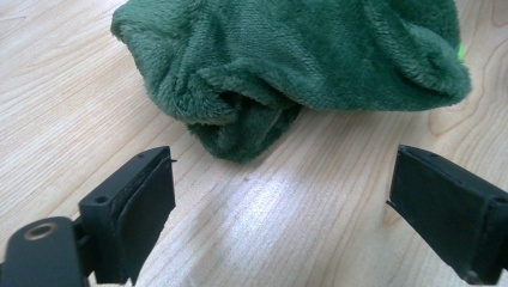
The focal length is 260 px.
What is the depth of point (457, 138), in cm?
13.2
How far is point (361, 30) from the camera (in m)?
0.10
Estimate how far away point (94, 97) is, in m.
0.16
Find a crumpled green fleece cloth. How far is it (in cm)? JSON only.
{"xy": [292, 59], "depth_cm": 9.8}
